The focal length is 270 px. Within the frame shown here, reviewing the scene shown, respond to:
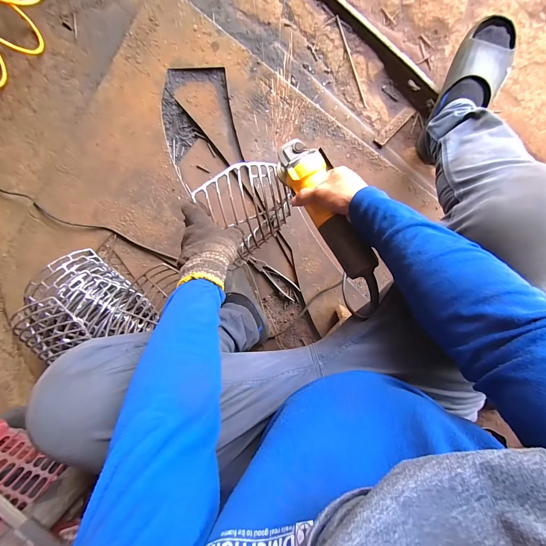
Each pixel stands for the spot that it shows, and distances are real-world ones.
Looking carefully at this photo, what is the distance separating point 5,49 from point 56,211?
450mm

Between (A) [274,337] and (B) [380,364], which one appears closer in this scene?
(B) [380,364]

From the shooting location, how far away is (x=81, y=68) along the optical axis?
750 mm

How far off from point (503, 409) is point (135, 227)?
0.821m

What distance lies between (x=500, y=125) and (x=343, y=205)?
322 millimetres

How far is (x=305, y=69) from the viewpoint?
683mm

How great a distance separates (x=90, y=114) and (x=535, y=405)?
1.004m

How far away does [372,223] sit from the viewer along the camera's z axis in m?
0.364

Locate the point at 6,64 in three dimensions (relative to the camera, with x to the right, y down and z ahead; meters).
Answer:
(-0.724, -0.567, 0.761)

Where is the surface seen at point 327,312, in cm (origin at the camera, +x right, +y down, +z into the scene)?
(14.6, 10.6, 72.3)

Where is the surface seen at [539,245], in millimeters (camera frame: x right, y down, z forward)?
(292, -29, 296)

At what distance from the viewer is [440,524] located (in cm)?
13.4

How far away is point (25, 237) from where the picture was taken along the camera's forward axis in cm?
77.6

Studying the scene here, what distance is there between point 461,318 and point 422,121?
1.988 ft

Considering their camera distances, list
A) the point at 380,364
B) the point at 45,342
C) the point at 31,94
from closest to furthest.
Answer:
the point at 380,364 → the point at 45,342 → the point at 31,94

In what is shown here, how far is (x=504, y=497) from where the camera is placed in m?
0.130

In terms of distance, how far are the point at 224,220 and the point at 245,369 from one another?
47.4cm

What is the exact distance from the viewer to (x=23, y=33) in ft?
2.450

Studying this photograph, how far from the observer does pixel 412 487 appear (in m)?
0.140

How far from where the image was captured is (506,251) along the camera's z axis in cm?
31.1

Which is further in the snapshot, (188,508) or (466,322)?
(466,322)

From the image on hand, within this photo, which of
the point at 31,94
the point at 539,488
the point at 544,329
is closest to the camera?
the point at 539,488

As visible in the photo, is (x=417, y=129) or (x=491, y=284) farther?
(x=417, y=129)
